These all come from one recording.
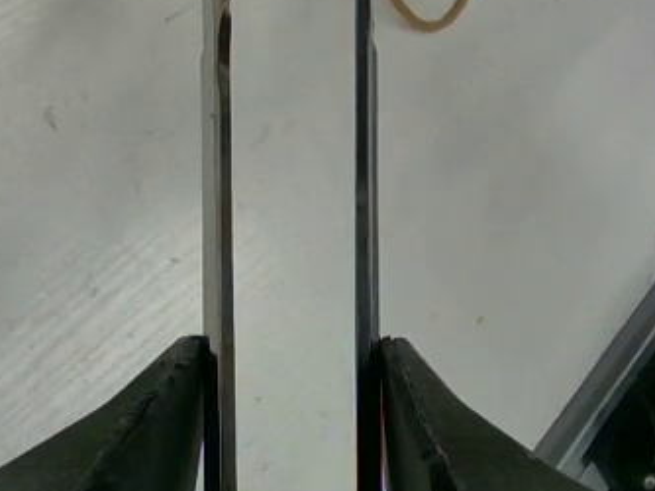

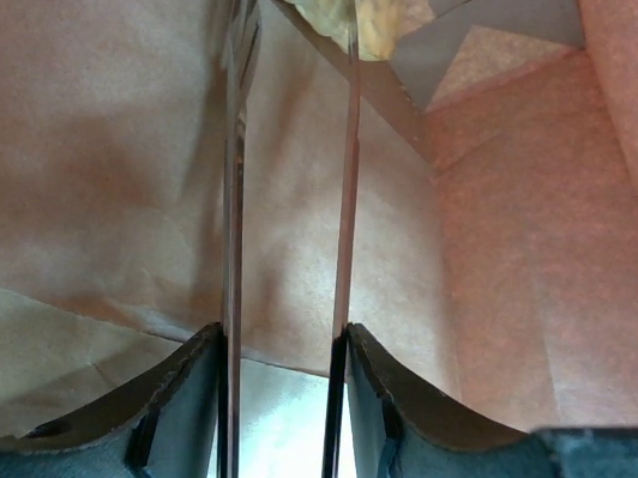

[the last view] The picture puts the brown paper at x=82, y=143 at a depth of 5.6 inches.
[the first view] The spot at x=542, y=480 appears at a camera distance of 3.1 inches.
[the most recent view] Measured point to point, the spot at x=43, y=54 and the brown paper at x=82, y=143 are 1.0 inches apart.
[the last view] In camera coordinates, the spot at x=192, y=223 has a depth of 6.8 inches.
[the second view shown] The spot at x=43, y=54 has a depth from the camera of 5.4 inches.
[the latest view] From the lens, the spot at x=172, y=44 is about 6.8 inches away.
